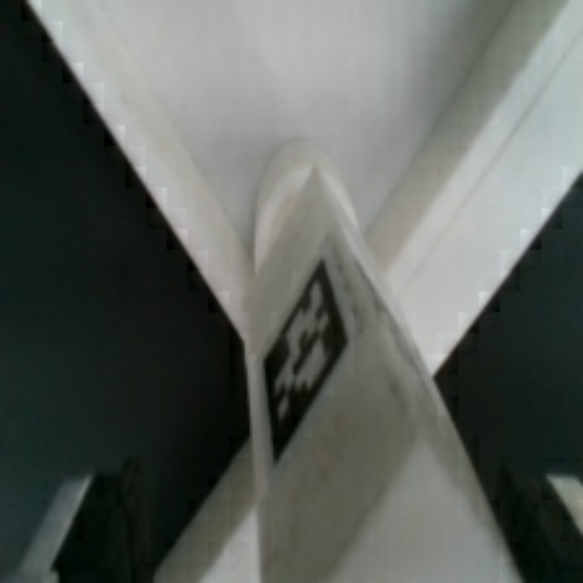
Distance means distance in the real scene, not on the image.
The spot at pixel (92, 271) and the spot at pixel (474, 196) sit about 135 millimeters from each other.
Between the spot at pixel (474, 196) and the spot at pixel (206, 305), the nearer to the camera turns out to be the spot at pixel (474, 196).
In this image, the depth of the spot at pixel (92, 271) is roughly 154 millimeters.
